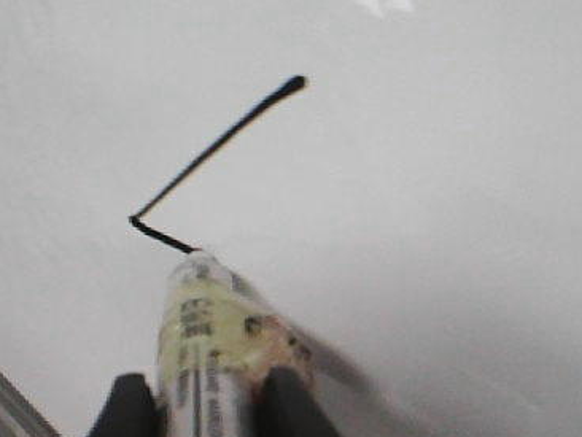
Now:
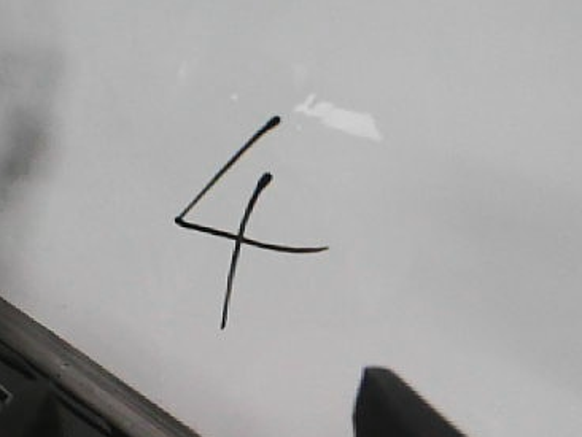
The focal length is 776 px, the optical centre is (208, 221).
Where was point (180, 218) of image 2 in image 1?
[137, 218]
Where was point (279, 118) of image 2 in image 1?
[302, 78]
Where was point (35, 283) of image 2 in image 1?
out of view
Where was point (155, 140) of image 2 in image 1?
[103, 92]
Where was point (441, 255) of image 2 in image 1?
out of view
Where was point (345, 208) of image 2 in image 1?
[407, 256]
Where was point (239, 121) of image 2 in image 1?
[233, 79]
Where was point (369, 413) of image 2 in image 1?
on the gripper
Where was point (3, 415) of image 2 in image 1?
on the gripper
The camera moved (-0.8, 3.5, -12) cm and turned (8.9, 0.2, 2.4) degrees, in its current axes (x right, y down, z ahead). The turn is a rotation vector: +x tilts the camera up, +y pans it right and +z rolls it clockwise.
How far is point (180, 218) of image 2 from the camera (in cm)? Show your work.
Match in image 1: (137, 218)
Lens distortion: small
With the camera's turn undone = (137, 218) rotated by (-8.9, -0.2, -2.4) degrees = (136, 343)
Parallax in y = 343 − 218 = 125 px
Pixels from centre = 343 − 221 = 122 px
Depth = (focal length × move down − pixels from centre × move ahead) / parallax = (776 × 3.5 − 122 × (-12)) / 125 = (2716 − (-1464)) / 125 = 4180 / 125 = 33.4 cm
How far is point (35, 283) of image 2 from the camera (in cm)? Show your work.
Match in image 1: out of view, so can't triangulate
Depth ≈ 40.5 cm
